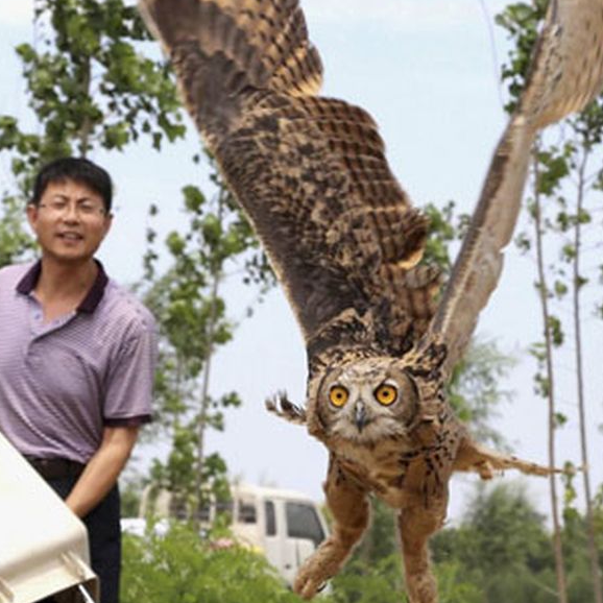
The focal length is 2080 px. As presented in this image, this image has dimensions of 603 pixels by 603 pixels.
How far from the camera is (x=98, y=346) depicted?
5313mm

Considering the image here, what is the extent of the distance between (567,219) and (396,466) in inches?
309

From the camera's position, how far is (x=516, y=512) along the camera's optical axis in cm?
2507

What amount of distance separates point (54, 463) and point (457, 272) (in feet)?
7.33

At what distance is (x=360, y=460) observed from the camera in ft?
10.3

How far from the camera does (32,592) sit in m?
4.64

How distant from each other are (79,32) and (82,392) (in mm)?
4781

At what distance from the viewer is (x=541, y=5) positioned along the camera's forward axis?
9.53 meters

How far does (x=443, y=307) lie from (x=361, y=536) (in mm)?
395

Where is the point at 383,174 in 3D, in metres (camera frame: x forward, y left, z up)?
(4.30, -0.17, 0.26)

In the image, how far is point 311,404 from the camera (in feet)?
10.3

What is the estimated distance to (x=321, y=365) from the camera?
10.7ft

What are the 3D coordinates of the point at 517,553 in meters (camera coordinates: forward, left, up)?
(24.74, -2.57, -2.99)

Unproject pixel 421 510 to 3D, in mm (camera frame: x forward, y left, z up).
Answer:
(3196, -185, -321)

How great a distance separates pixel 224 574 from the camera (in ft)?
20.1

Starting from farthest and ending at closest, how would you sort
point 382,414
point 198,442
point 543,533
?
point 543,533 → point 198,442 → point 382,414

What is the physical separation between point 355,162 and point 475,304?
96cm

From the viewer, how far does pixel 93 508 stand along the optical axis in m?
5.23

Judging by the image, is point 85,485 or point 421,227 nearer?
point 421,227

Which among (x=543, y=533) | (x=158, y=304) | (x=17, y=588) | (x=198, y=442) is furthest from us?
(x=543, y=533)

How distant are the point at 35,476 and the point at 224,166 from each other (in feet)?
3.51

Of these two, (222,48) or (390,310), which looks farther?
(222,48)

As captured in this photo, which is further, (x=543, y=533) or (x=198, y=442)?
(x=543, y=533)
